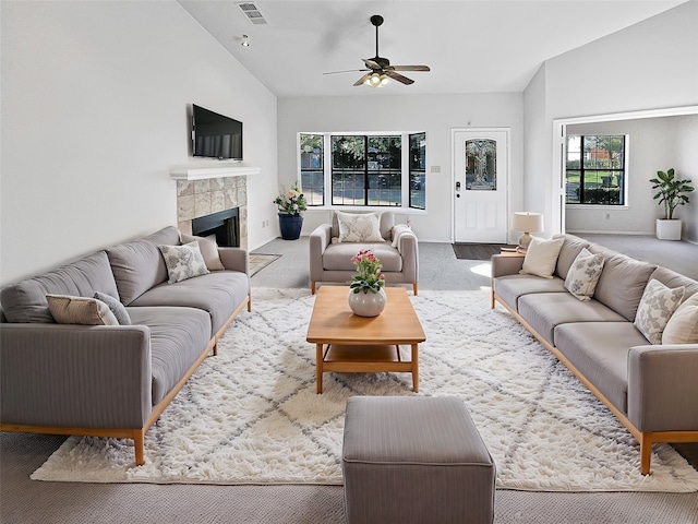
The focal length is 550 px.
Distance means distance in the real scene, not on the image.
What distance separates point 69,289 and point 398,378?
202cm

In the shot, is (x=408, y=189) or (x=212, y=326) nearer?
(x=212, y=326)

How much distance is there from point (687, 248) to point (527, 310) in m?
5.79

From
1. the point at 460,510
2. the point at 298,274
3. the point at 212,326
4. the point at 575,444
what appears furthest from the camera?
the point at 298,274

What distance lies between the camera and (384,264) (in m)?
5.71

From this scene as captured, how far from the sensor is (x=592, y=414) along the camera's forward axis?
298cm

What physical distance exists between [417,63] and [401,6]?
2088mm

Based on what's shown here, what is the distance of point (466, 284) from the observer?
6.24 metres

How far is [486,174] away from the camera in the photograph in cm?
966

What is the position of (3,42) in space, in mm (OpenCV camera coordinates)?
(-1881, -1197, 3000)

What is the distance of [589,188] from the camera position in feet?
35.8

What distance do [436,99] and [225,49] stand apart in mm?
4018

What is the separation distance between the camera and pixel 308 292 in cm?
587

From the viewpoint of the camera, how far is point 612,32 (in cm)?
642

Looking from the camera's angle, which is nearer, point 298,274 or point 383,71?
point 383,71

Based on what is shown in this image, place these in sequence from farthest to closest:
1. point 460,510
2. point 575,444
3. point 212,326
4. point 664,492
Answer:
point 212,326 → point 575,444 → point 664,492 → point 460,510

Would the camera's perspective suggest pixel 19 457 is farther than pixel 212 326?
No

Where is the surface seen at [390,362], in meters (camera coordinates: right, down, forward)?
(0.25, 0.60, 3.28)

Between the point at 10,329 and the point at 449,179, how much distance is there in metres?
8.15

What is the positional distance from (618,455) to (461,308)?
263 cm

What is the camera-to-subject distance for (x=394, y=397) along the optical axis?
2.40 metres

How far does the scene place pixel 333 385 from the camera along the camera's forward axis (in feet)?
11.1

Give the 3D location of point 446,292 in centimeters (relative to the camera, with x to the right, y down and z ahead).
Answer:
(103, 32, 583)
